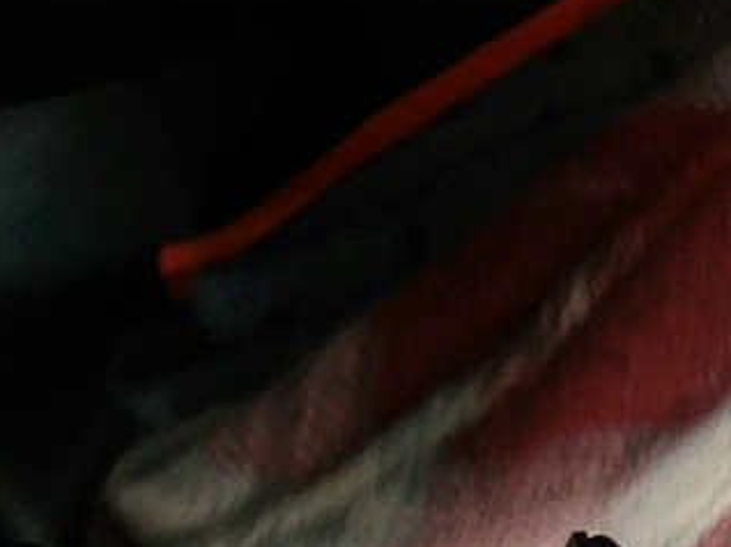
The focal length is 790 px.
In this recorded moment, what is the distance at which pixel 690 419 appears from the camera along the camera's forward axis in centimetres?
10.7

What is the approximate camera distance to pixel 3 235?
0.133 metres

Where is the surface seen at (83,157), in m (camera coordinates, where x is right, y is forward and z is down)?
(-0.049, 0.129, -0.020)

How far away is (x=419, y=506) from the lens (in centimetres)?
8.6

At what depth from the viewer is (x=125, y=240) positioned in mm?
138

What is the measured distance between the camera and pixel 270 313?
0.344ft

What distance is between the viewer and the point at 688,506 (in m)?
0.131

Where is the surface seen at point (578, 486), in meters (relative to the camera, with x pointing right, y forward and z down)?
(0.028, 0.100, 0.028)

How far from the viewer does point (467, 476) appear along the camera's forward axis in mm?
87

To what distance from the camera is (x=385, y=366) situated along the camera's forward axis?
0.090 m

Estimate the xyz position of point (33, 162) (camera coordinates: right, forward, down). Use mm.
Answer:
(-58, 128, -19)

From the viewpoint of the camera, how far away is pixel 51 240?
135 millimetres
